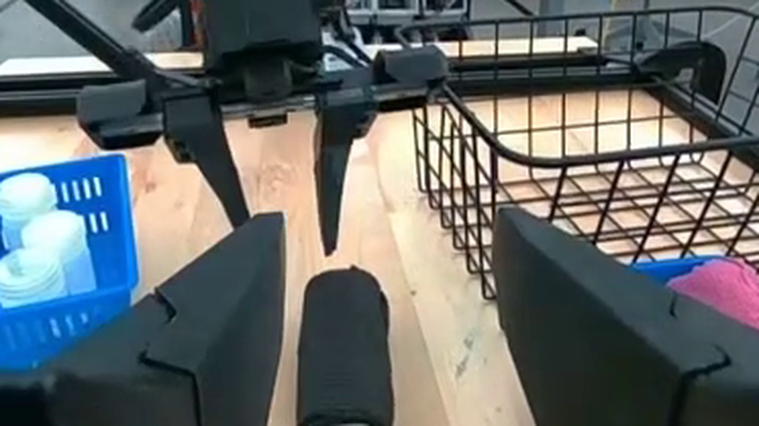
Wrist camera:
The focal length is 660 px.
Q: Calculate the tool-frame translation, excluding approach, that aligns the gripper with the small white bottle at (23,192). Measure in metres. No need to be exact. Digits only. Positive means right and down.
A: (-0.19, 0.12)
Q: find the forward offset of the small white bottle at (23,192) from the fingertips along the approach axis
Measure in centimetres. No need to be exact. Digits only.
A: 26
